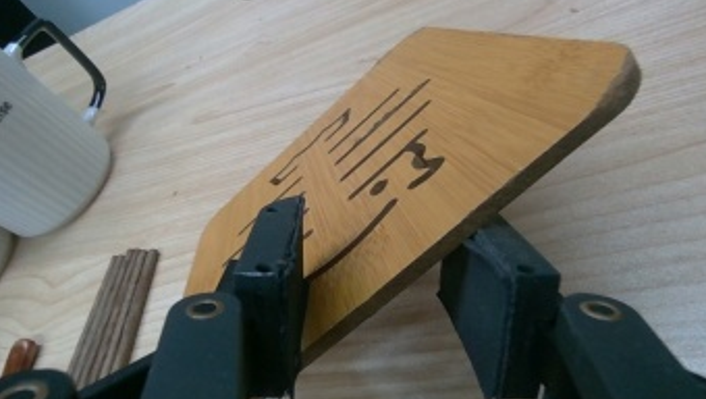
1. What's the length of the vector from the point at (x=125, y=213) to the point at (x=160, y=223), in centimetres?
Approximately 3.6 centimetres.
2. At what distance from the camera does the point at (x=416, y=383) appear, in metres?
Approximately 0.142 metres.
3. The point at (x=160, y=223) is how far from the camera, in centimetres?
Approximately 24.3 centimetres.
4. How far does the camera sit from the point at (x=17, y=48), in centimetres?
Approximately 26.7 centimetres.
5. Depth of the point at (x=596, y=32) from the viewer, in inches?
Approximately 7.7 inches.
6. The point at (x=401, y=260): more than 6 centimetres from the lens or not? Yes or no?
Yes.
